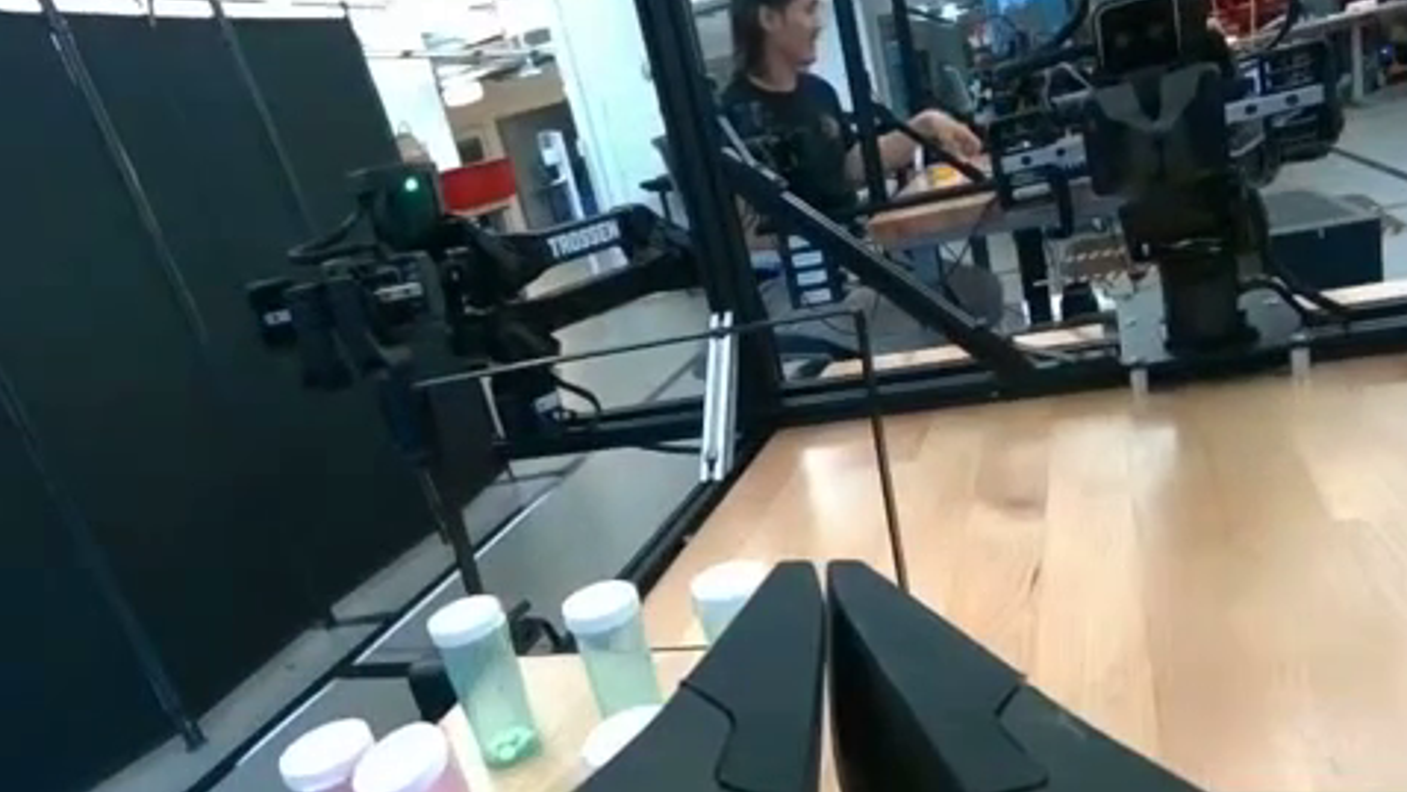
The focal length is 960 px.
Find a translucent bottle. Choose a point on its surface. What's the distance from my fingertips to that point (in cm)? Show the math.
Where the fingertips would meet: pixel (841, 604), depth ≈ 10.9 cm
Translucent bottle: pixel (466, 628), depth ≈ 35.4 cm
Ahead = object depth - fingertip depth = 35.4 - 10.9 = 24.5 cm
Right of the fingertips ≈ -11.5 cm
Down from the fingertips ≈ 5.1 cm
Distance = √(ahead² + right² + down²) = √(24.5² + (-11.5)² + 5.1²) = 27.5 cm
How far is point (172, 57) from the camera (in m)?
2.85
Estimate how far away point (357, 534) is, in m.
3.28
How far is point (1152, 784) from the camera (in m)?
0.06
